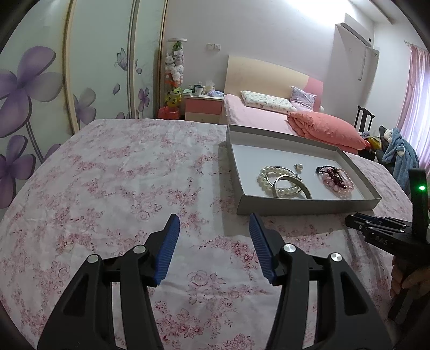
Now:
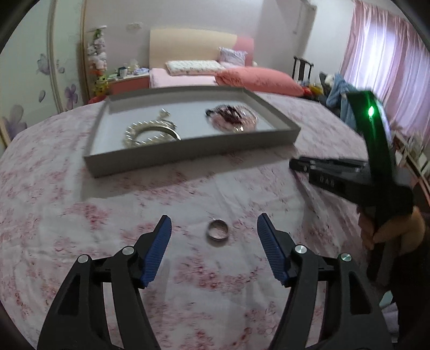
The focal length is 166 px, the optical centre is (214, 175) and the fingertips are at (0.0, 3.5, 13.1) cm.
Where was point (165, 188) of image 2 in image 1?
[304, 238]
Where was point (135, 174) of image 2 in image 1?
[278, 220]
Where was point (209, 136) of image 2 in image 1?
[332, 199]
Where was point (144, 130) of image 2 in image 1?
[280, 178]
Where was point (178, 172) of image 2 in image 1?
[310, 225]
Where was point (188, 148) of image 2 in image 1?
[318, 206]
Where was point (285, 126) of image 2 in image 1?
[370, 194]
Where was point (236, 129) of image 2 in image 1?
[341, 193]
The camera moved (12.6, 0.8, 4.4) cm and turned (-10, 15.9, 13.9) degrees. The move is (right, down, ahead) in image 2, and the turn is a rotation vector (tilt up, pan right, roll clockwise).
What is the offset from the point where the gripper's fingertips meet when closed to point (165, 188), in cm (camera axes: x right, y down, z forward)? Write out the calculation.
Same point in image 1: (304, 238)
Lens distortion: too large to triangulate
Depth ≈ 17.2 cm
Right of the camera ≈ -5.3 cm
Down from the camera ≈ 1.5 cm
Offset = (right, down, depth) − fingertips = (-5.3, 1.5, 17.2) − (0.0, 3.5, 13.1) = (-5.3, -2.0, 4.1) cm
Would closing now pinch that exact spot? no
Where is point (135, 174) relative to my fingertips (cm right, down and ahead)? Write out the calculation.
Same point in image 1: (278, 220)
Lens distortion: too large to triangulate
Depth ≈ 18.0 cm
Right of the camera ≈ -9.3 cm
Down from the camera ≈ 0.0 cm
Offset = (right, down, depth) − fingertips = (-9.3, 0.0, 18.0) − (0.0, 3.5, 13.1) = (-9.3, -3.5, 4.9) cm
Would closing now pinch that exact spot? no
